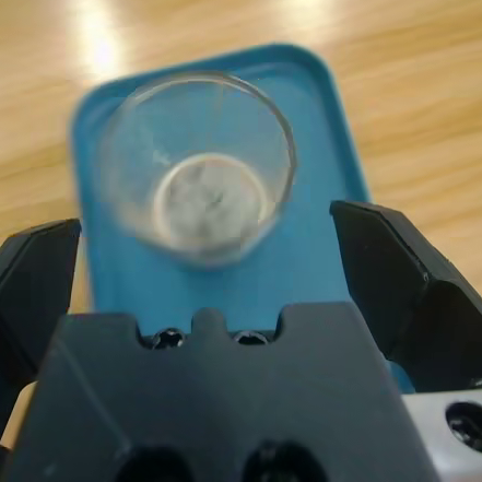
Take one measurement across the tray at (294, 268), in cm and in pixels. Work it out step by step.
Physical size ≈ 17.3 cm
Edges: (82, 213), (361, 174)
Apparent size = √((361 − 82)² + (213 − 174)²) = 282 px
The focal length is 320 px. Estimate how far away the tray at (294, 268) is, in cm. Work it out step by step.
Distance = focal length × physical size / apparent size = 320 × 17.3 / 282 = 19.6 cm
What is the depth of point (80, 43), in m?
0.229
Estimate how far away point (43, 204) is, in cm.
21.0
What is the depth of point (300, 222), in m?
0.194
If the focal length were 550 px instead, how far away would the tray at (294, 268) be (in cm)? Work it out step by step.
Distance = focal length × physical size / apparent size = 550 × 17.3 / 282 = 33.7 cm
